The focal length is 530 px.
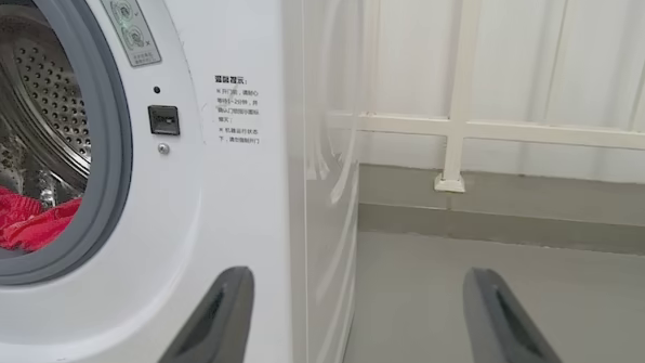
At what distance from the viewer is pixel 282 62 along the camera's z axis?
36.2 centimetres

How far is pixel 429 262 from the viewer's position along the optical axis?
1136mm

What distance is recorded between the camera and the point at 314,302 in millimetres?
513

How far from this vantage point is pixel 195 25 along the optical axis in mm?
360

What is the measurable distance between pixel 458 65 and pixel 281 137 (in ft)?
3.114

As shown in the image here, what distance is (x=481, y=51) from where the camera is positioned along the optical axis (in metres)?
1.331

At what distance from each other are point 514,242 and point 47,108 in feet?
3.209

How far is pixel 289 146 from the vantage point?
15.31 inches

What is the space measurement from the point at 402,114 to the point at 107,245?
3.265 feet

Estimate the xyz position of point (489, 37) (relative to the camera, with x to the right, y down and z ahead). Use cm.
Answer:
(40.4, -34.8, 132.1)

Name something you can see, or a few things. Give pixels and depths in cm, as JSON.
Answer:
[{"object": "white railing", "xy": [626, 138], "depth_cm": 123.1}]

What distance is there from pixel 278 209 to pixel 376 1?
994mm

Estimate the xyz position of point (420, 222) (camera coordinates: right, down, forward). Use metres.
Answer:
(0.227, 0.096, 1.242)

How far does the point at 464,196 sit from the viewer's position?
1.290 metres

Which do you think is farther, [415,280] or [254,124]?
[415,280]

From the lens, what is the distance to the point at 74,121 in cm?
85.0

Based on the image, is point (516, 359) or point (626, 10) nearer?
point (516, 359)

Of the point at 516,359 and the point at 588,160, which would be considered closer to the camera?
the point at 516,359
